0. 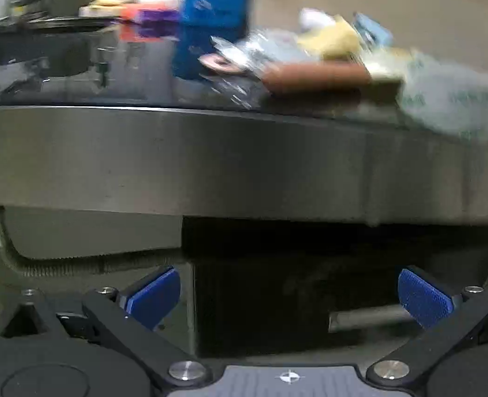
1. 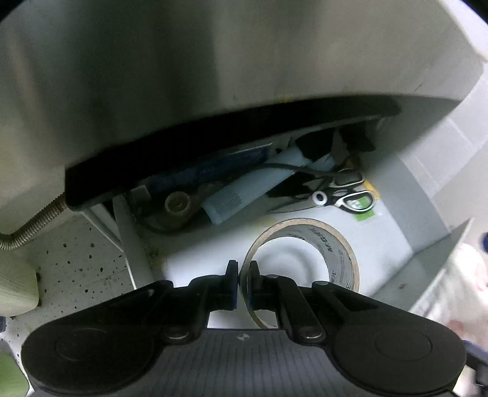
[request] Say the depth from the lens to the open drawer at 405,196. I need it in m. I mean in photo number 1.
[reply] 0.303m.
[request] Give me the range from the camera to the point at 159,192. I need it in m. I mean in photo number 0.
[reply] 0.207m.
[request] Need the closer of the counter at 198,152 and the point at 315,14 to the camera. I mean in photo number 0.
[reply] The counter at 198,152.
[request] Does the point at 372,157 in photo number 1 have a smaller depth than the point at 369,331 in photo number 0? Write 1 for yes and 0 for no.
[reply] 1
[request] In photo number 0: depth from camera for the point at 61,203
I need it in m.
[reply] 0.204m.
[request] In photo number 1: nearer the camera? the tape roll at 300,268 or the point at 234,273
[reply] The point at 234,273.
